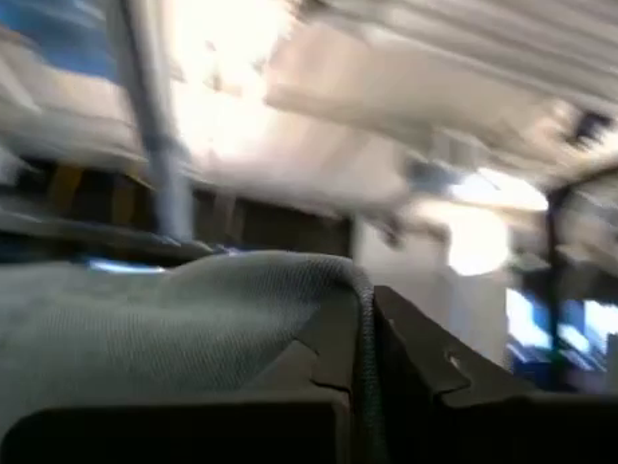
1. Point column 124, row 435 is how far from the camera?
3.6 cm
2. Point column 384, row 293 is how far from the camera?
9.9 cm
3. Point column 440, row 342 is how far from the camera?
7.2 cm
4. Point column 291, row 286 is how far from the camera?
10.8 cm
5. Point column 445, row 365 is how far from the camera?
6.5 cm
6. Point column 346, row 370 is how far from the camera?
6.4 cm
